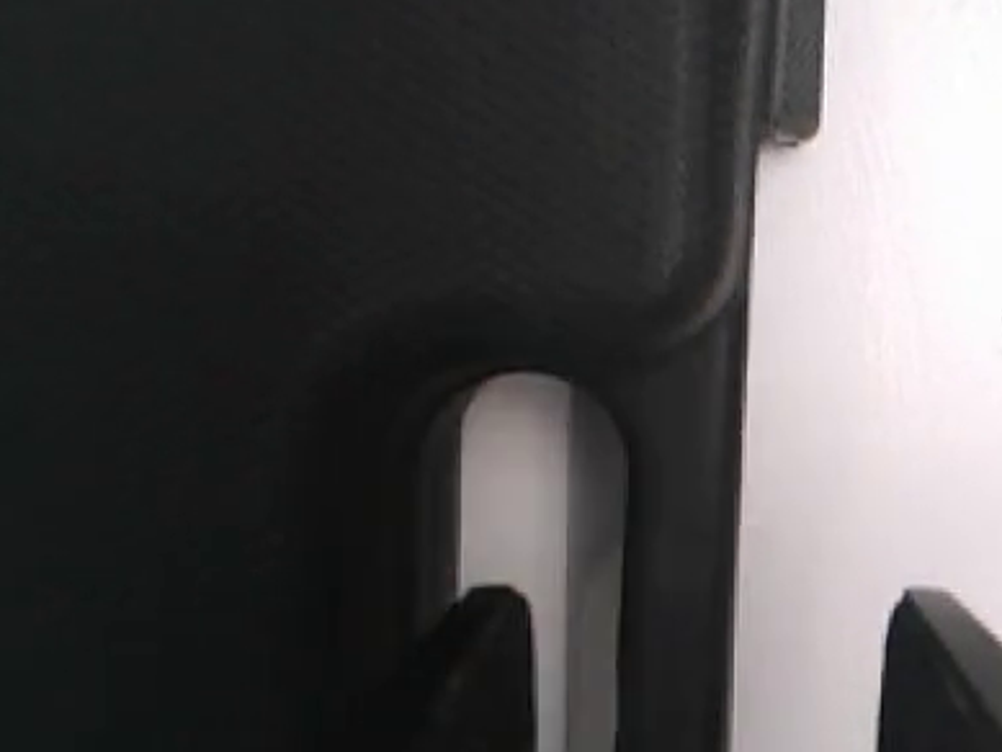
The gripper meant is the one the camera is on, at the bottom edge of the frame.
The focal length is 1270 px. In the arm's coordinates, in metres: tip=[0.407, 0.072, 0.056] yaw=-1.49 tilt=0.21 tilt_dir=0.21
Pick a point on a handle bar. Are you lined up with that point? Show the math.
Handle bar: at (683, 470)
Spot straight below the gripper: (706, 629)
Offset right in the picture ≈ -0.003 m
Offset up in the picture ≈ 0.019 m
Picture right, in the arm's axes = (cos(yaw), sin(yaw)) = (cos(-1.49), sin(-1.49)) = (0.081, -0.997)
Picture up, in the arm's axes = (-sin(yaw), cos(yaw)) = (0.997, 0.081)
Move = offset right × picture right + offset up × picture up = -0.003 × (0.081, -0.997) + 0.019 × (0.997, 0.081) = (0.019, 0.005) m
New position = tip + move = (0.407, 0.072) + (0.019, 0.005) = (0.426, 0.077) m
Length of the move = √(0.019² + 0.005²) = 0.01965 m
Lined up (within 0.02 m)? 0.01965 < 0.02, so yes
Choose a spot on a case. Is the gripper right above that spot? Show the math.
Case: at (256, 135)
Spot straight below the gripper: (706, 629)
Offset right in the picture ≈ -0.048 m
Offset up in the picture ≈ 0.057 m
Picture right, in the arm's axes = (cos(yaw), sin(yaw)) = (cos(-1.49), sin(-1.49)) = (0.081, -0.997)
Picture up, in the arm's axes = (-sin(yaw), cos(yaw)) = (0.997, 0.081)
Move = offset right × picture right + offset up × picture up = -0.048 × (0.081, -0.997) + 0.057 × (0.997, 0.081) = (0.053, 0.052) m
New position = tip + move = (0.407, 0.072) + (0.053, 0.052) = (0.460, 0.124) m
Length of the move = √(0.053² + 0.052²) = 0.074 m
Lined up (within 0.02 m)? 0.074 ≥ 0.02, so no
